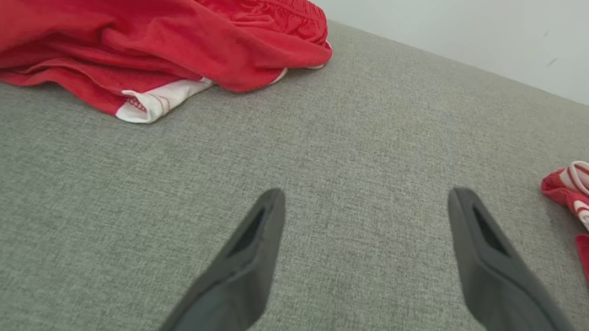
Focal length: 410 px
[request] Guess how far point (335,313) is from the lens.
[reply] 16.9 cm
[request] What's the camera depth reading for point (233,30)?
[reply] 23.8 cm
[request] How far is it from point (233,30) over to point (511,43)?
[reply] 48.6 cm
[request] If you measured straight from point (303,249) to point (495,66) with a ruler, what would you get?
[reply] 53.0 cm
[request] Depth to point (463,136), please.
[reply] 27.3 cm
